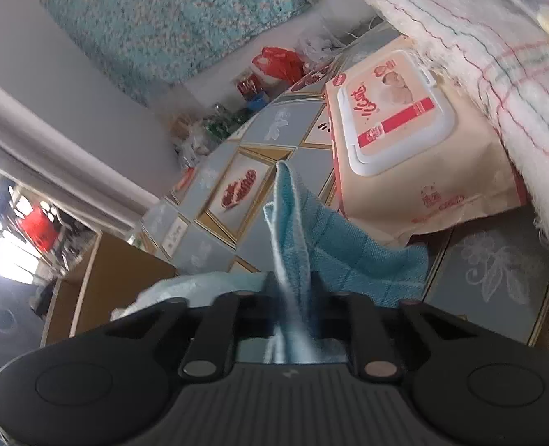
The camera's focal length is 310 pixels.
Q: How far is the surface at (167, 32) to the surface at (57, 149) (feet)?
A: ~3.0 ft
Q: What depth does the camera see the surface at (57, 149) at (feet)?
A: ~4.5 ft
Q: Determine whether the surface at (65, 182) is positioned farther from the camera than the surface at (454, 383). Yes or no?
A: yes
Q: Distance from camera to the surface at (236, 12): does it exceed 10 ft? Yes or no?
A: no
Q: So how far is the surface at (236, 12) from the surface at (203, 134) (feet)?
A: ~2.5 ft
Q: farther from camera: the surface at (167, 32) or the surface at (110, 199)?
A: the surface at (110, 199)
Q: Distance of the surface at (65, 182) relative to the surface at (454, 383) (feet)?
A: ~6.5 ft
